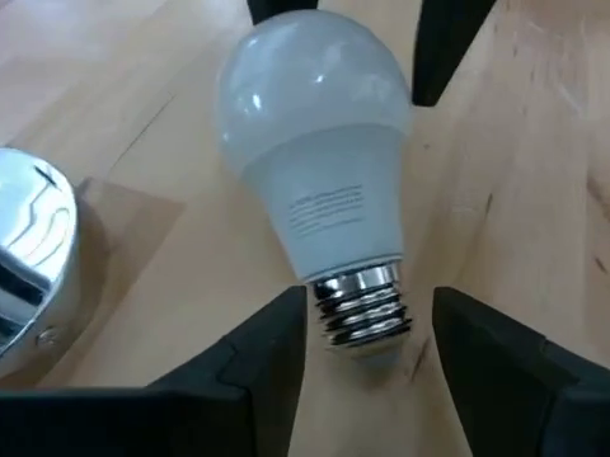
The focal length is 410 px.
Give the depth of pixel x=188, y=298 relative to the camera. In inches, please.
5.2 inches

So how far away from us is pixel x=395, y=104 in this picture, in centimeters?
11.0 centimeters

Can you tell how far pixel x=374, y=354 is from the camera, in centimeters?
11.5 centimeters

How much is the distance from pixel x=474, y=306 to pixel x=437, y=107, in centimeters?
11.4 centimeters

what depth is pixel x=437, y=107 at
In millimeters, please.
176 millimeters

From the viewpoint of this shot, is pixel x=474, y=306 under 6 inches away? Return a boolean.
true

